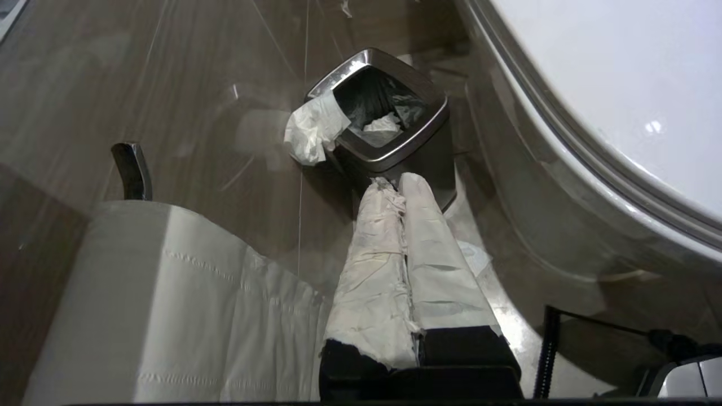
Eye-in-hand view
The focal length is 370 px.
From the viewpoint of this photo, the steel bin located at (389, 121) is 73cm away.
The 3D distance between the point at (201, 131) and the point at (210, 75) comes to 7cm.
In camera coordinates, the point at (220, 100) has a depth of 40cm.
